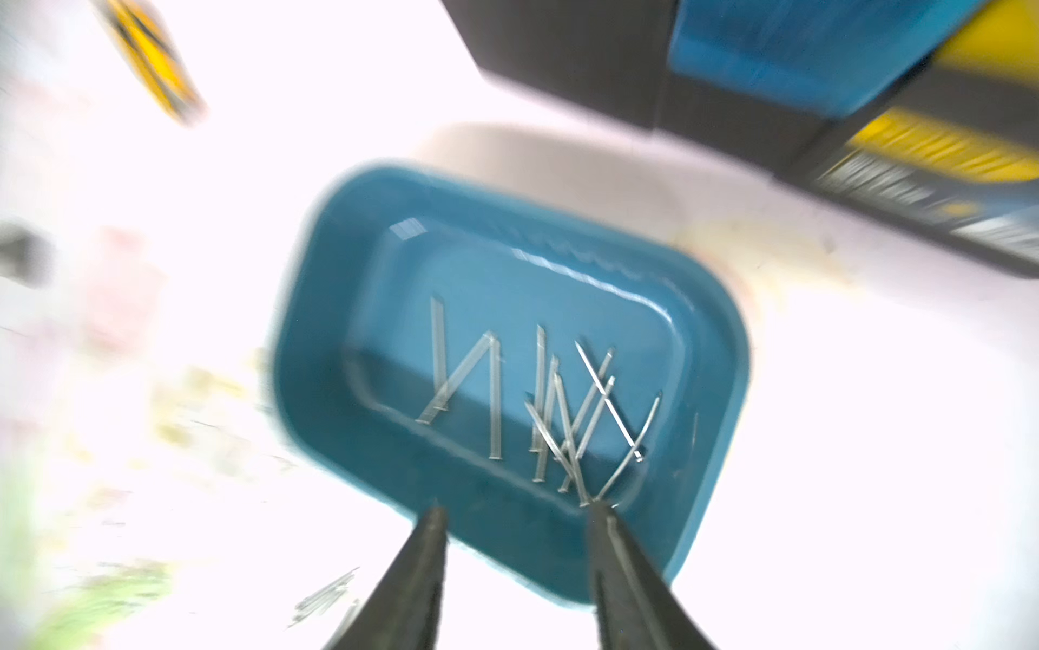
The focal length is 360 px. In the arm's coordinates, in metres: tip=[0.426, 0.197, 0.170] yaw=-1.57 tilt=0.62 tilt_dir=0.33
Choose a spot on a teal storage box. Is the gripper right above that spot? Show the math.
Teal storage box: at (314, 348)
Where the gripper would land: (567, 430)
Offset right in the image ≈ -0.162 m
Offset up in the image ≈ 0.048 m
Image right, in the arm's axes = (cos(yaw), sin(yaw)) = (cos(-1.57), sin(-1.57)) = (0.001, -1.000)
Image up, in the arm's axes = (-sin(yaw), cos(yaw)) = (1.000, 0.001)
Move = offset right × image right + offset up × image up = -0.162 × (0.001, -1.000) + 0.048 × (1.000, 0.001) = (0.048, 0.162) m
New position = tip + move = (0.426, 0.197) + (0.048, 0.162) = (0.474, 0.359) m
Length of the move = √(0.048² + 0.162²) = 0.169 m
Lined up (within 0.02 m)? 0.169 ≥ 0.02, so no
